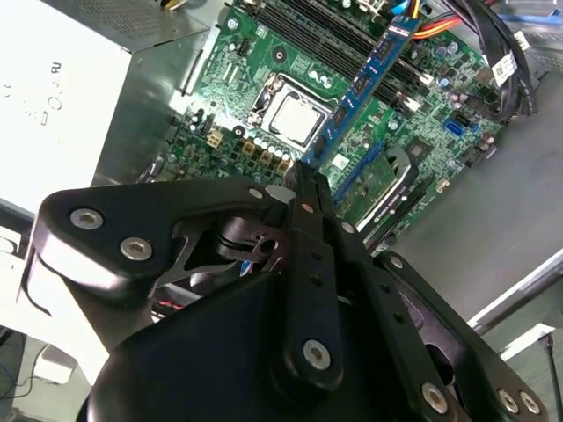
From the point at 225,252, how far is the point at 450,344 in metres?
0.073

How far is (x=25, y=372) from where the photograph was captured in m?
1.839

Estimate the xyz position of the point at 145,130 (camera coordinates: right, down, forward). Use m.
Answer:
(-0.096, -0.055, 0.246)

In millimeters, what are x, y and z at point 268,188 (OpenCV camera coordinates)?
(-5, -8, 140)

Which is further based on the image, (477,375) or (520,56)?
(520,56)

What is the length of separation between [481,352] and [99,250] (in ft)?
0.328

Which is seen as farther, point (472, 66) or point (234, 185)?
point (472, 66)

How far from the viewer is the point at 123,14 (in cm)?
19.1

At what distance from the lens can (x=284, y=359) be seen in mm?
62

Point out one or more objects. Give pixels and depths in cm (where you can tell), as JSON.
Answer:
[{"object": "green motherboard", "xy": [265, 149], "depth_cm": 31.8}, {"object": "ram", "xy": [365, 81]}]

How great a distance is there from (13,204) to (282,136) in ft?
0.663

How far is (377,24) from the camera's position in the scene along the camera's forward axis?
26.0cm

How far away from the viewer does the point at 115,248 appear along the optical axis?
0.071 meters

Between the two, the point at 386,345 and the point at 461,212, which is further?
the point at 461,212

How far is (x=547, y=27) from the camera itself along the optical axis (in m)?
0.190

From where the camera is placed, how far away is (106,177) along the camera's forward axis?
21.1 centimetres

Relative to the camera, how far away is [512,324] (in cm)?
20.3
